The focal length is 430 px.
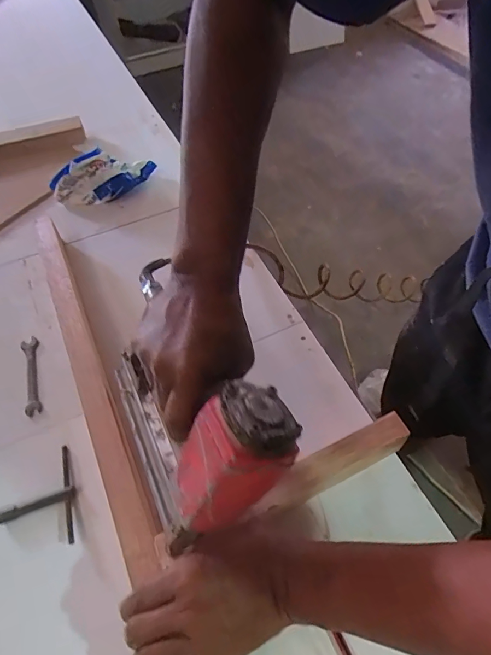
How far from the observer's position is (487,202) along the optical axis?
31.0 cm

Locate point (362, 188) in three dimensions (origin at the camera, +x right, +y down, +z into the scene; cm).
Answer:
(53.0, -62.9, 193.7)

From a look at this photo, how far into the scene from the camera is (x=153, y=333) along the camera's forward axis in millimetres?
336

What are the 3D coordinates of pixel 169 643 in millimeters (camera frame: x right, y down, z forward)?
(-54, 226, 305)

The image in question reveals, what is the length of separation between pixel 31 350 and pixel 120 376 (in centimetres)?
16.4

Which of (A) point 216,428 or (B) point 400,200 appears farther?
(B) point 400,200

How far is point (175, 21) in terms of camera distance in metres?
2.335

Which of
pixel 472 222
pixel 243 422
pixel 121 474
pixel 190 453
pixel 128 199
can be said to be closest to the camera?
pixel 243 422

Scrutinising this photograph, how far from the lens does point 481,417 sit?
57.3 cm

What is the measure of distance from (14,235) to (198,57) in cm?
50.5

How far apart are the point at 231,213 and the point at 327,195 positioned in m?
1.703

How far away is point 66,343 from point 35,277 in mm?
193

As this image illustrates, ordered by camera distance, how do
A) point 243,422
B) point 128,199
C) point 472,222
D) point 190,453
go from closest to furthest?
point 243,422 < point 190,453 < point 128,199 < point 472,222

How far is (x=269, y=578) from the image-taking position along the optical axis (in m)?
0.319

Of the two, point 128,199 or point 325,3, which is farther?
point 128,199

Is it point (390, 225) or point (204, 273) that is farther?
point (390, 225)

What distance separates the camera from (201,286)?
1.116ft

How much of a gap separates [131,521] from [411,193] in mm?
1907

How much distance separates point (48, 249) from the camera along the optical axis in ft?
1.950

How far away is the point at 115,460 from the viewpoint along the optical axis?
0.419 m

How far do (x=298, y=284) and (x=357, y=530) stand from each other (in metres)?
1.227

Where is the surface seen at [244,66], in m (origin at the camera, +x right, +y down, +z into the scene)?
(-0.001, -0.208, 0.340)

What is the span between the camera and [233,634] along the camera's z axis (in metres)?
0.309
